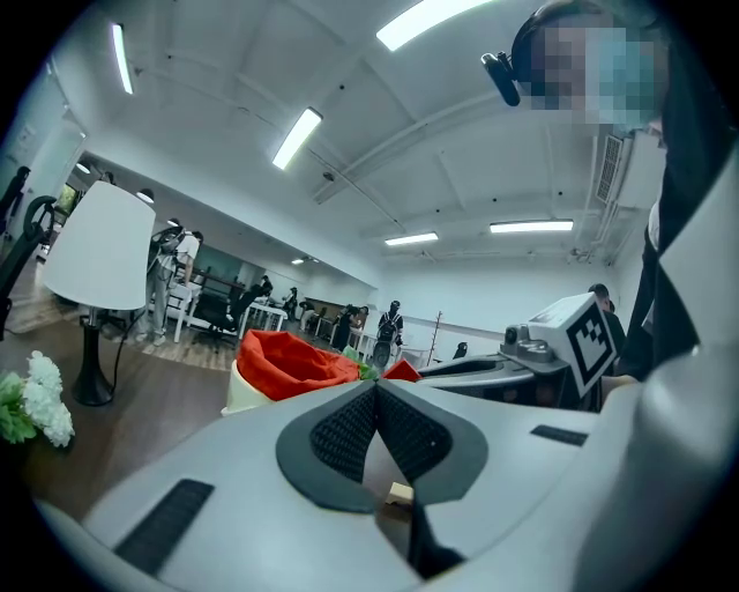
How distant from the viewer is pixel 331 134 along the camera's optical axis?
218.8 centimetres

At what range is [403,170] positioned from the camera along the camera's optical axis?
8.314 ft

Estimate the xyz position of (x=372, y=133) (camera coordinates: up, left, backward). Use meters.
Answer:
(2.389, -0.011, -2.066)

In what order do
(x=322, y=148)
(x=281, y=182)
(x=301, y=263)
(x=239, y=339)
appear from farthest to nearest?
(x=301, y=263)
(x=281, y=182)
(x=239, y=339)
(x=322, y=148)

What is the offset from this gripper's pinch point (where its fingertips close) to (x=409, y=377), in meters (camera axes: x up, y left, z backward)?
(-0.022, -0.026, -0.037)

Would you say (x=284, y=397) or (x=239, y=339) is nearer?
(x=284, y=397)

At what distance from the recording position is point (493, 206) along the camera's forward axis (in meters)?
2.460

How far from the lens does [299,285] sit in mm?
5350

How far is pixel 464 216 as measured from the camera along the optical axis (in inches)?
112.12

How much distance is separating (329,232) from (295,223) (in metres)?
0.885

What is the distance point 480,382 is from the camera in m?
0.113

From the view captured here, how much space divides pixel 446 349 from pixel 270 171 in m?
5.376

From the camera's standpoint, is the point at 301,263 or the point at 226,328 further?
the point at 301,263

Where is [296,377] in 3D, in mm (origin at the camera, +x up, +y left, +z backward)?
(-161, 145, -300)

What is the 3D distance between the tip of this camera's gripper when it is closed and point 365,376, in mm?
404

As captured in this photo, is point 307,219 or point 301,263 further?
point 301,263

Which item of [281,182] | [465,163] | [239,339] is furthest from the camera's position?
[281,182]

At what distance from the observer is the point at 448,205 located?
9.630 feet

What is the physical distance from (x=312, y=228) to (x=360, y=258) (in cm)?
158.8

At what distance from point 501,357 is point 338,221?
4.608 m

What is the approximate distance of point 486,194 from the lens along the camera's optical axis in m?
2.367

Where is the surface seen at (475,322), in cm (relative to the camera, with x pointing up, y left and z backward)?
(-60.9, -219.9, -336.9)

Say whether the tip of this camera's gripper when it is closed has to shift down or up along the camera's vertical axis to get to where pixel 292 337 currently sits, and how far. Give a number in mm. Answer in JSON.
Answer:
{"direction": "down", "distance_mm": 28}

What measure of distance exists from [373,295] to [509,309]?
3.657 m

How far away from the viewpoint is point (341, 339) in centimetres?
410.8

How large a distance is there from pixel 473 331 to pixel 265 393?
3.976 meters

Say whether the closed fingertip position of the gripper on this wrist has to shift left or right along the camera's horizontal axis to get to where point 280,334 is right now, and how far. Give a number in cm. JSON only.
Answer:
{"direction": "left", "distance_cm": 17.6}
